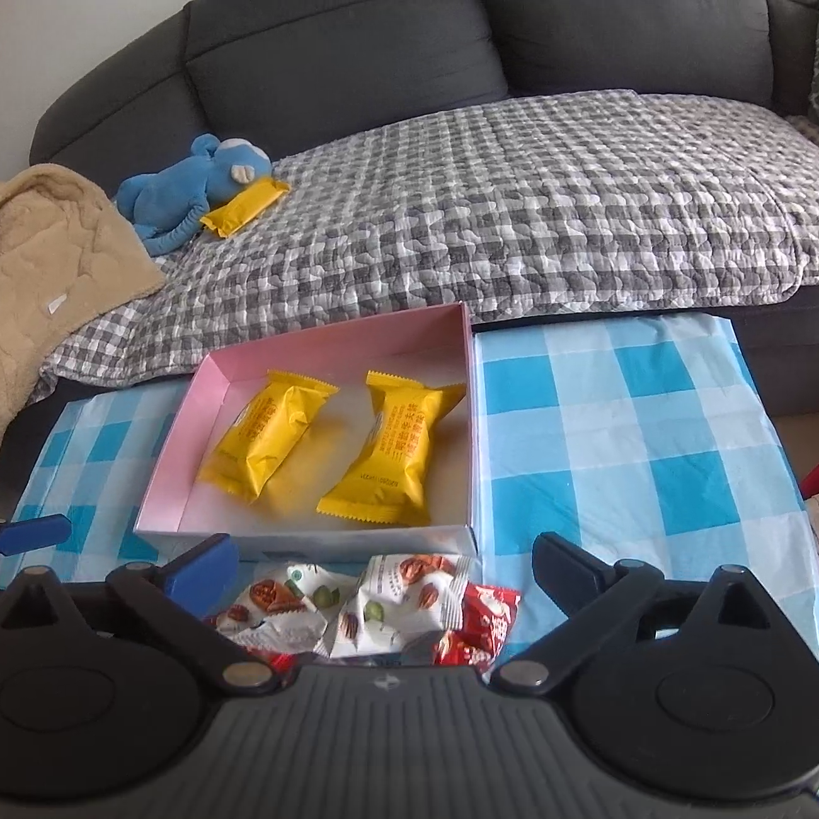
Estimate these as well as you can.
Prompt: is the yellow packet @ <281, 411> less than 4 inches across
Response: yep

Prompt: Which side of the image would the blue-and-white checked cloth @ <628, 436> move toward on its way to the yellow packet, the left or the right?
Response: left

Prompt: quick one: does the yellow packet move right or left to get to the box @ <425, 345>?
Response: right

